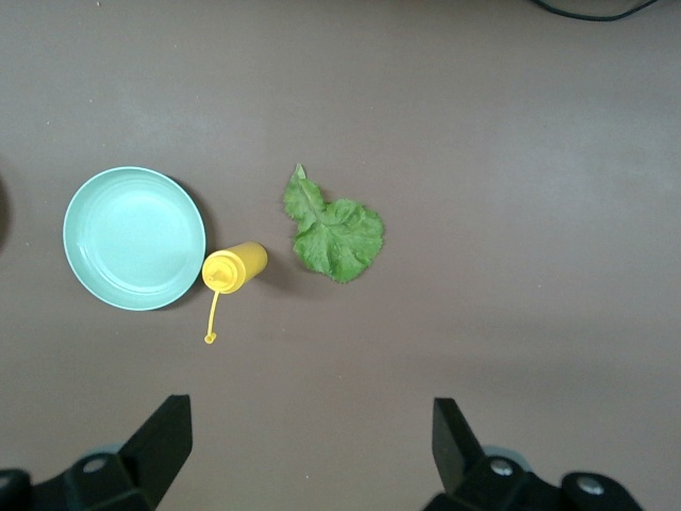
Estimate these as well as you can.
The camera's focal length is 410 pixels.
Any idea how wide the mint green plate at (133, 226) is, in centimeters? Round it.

about 20 cm

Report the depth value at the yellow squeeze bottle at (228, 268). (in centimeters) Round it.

about 43 cm

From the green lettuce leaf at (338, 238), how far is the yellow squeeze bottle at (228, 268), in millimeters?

about 180 mm

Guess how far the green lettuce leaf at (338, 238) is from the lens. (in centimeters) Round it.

about 57 cm

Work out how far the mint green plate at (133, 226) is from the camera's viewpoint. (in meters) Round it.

about 0.58 m

